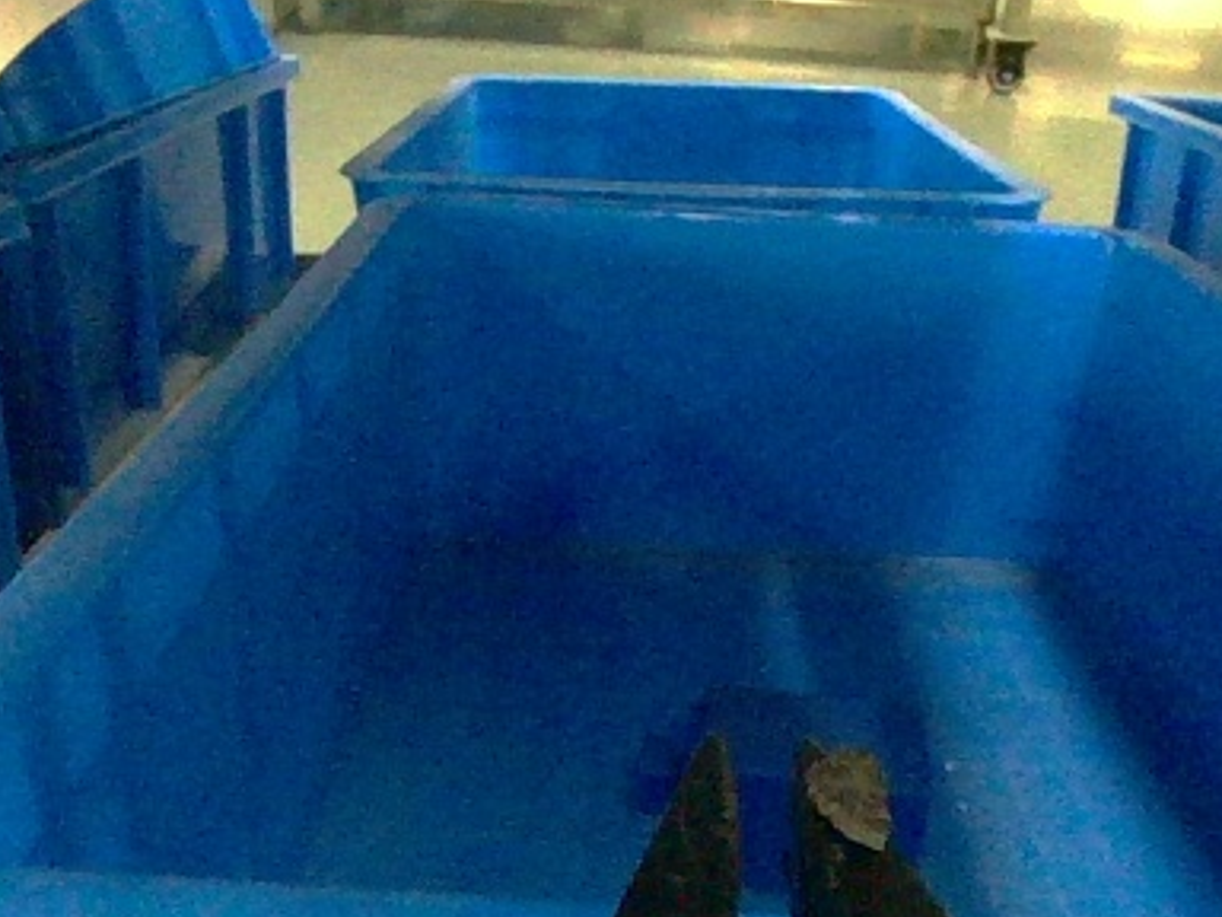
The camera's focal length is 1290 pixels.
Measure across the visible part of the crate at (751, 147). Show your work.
Physical size: about 31.9 cm
Edge pixels: (377, 142), (982, 151)
Apparent size = sqrt((982 - 377)^2 + (151 - 142)^2) = 605 px
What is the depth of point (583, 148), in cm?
94.6
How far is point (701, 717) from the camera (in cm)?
44.3
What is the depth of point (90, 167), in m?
0.579
